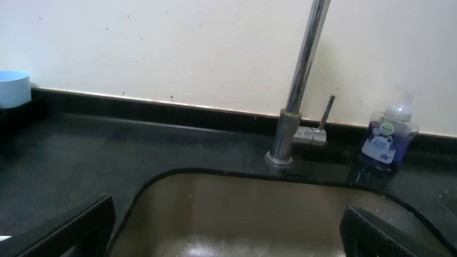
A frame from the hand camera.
> what's the forward distance to the faucet at (300, 92) from the fingertips along the approach axis
A: 0.488 metres
B: 0.310 metres
B
> How far is the soap bottle at (385, 135) from my fingertips?
A: 0.448 metres
B: 0.256 metres
A
> Give me the side offset to the faucet at (300, 92), measured from the fingertips.
A: right: 0.103 metres
B: left: 0.103 metres
A
